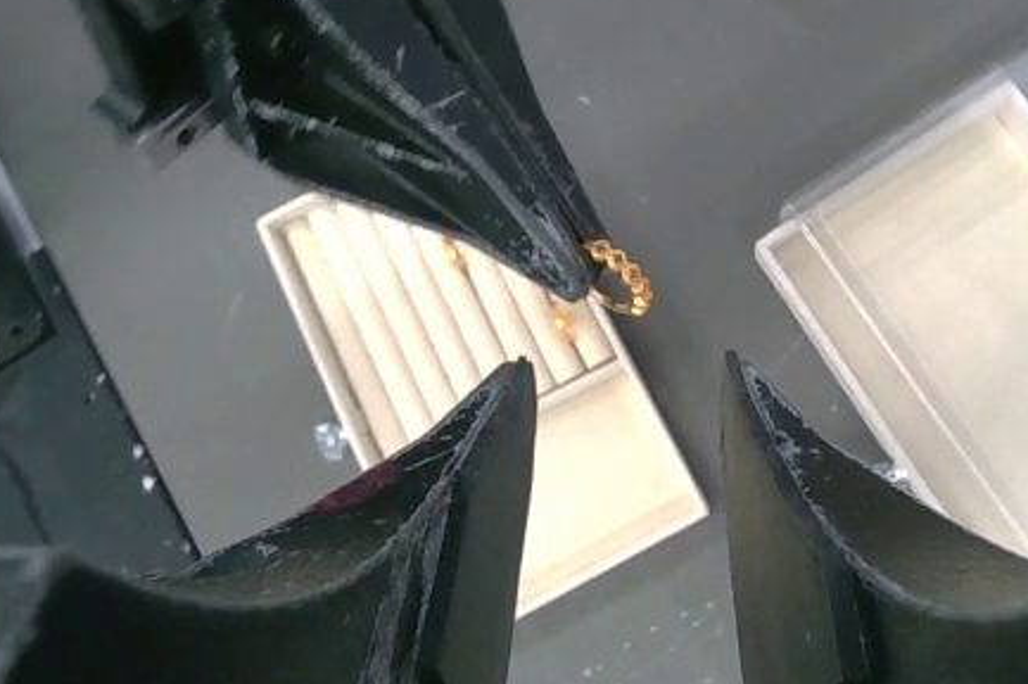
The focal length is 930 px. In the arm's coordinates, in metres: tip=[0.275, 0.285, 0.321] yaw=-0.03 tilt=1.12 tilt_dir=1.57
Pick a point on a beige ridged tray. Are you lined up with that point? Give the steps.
Beige ridged tray: pixel (404, 314)
Spot straight below the gripper: (674, 454)
Error right in the picture ~ -0.132 m
Error up in the picture ~ 0.067 m
Picture right, in the arm's axes = (cos(yaw), sin(yaw)) = (cos(-0.03), sin(-0.03)) = (1.000, -0.030)
Picture up, in the arm's axes = (-sin(yaw), cos(yaw)) = (0.030, 1.000)
Move = error right * picture right + error up * picture up = -0.132 * (1.000, -0.030) + 0.067 * (0.030, 1.000) = (-0.130, 0.071) m
Target = tip + move = (0.275, 0.285) + (-0.130, 0.071) = (0.145, 0.356) m
Length of the move = sqrt((-0.130)**2 + 0.071**2) = 0.148 m
Lined up (within 0.02 m)? 0.148 >= 0.02, so no
